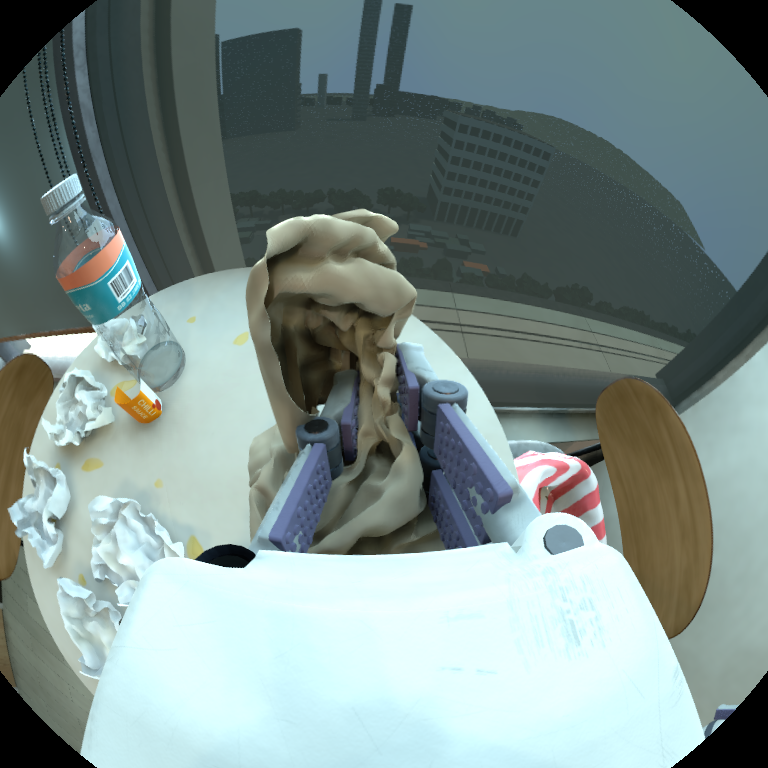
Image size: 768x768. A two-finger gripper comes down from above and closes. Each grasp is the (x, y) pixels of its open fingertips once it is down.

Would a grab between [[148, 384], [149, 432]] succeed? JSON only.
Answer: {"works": true}

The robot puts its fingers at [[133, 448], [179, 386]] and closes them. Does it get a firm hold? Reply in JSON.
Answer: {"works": false, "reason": "slips"}

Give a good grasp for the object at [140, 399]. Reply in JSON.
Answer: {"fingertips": [[128, 437], [173, 391]]}

